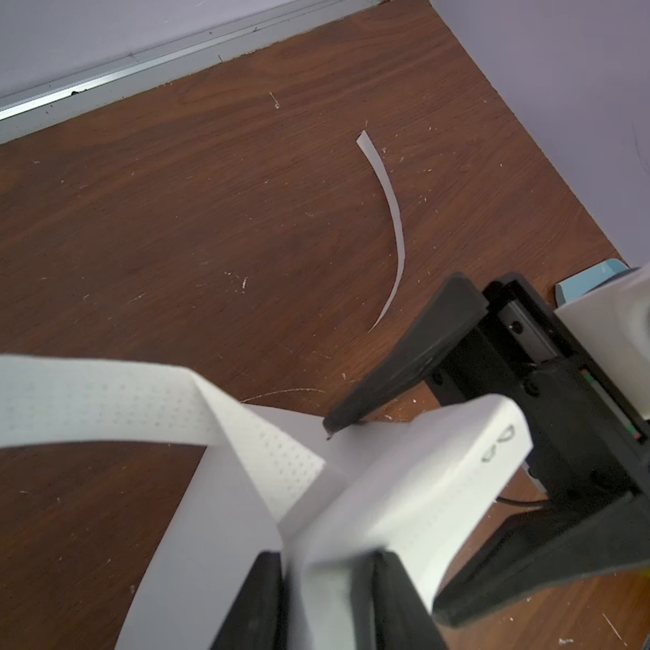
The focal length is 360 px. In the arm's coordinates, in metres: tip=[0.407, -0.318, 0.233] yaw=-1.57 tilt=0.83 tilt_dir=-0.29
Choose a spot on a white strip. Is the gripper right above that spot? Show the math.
White strip: pixel (364, 143)
Spot straight below the gripper: (247, 503)
Gap right in the image: about 0.108 m
Gap up in the image: about 0.356 m
Image right, in the arm's axes = (cos(yaw), sin(yaw)) = (cos(-1.57), sin(-1.57)) = (0.001, -1.000)
Image up, in the arm's axes = (-sin(yaw), cos(yaw)) = (1.000, 0.001)
Move = gap right * image right + gap up * image up = 0.108 * (0.001, -1.000) + 0.356 * (1.000, 0.001) = (0.356, -0.108) m
Goal = tip + move = (0.407, -0.318) + (0.356, -0.108) = (0.763, -0.426) m
Length of the move = sqrt(0.356^2 + (-0.108)^2) = 0.372 m
Lined up (within 0.02 m)? 0.372 >= 0.02, so no
